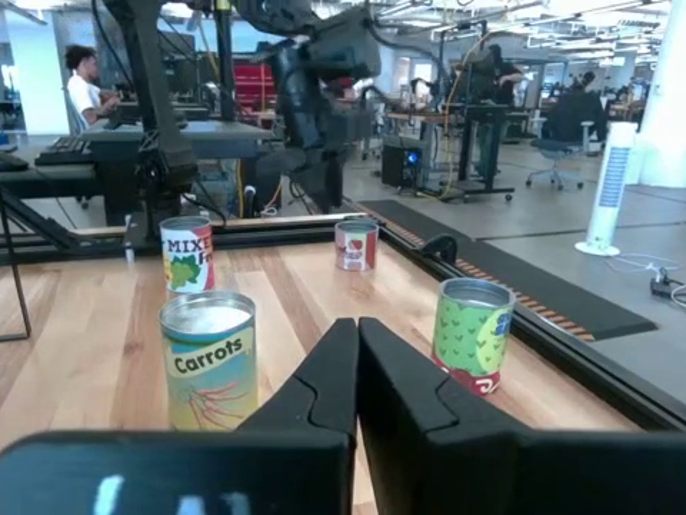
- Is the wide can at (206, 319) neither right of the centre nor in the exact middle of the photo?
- Yes
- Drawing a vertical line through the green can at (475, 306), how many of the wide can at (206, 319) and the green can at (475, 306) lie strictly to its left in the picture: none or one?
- One
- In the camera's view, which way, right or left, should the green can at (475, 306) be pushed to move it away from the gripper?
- Right
